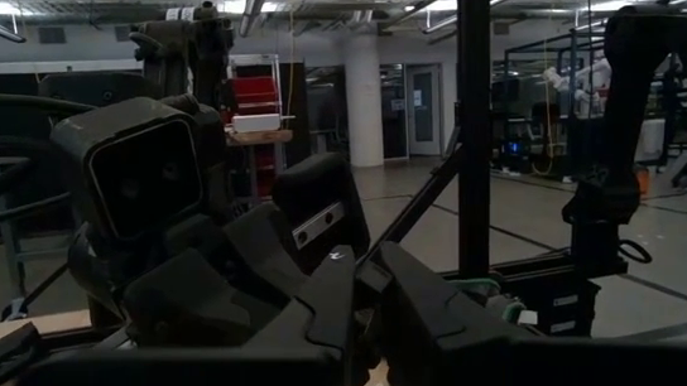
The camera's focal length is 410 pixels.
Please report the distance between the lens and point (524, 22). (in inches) 210.8 inches.
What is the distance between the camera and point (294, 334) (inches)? 2.4 inches.
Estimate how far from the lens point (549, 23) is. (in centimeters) 537.6 centimeters.
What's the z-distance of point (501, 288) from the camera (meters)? 0.628 meters.
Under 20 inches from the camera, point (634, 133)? No.
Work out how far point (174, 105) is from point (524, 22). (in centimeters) 610.6 centimeters.
